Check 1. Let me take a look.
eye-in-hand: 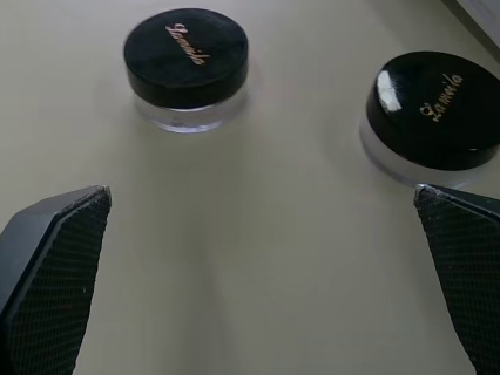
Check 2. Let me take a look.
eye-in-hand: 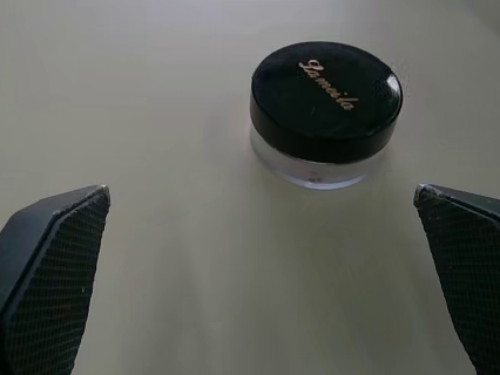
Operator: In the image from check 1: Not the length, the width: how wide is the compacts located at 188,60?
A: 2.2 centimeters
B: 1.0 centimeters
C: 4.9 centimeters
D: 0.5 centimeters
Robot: C
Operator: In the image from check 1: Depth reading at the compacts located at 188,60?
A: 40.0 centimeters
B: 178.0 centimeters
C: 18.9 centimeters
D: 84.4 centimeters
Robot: C
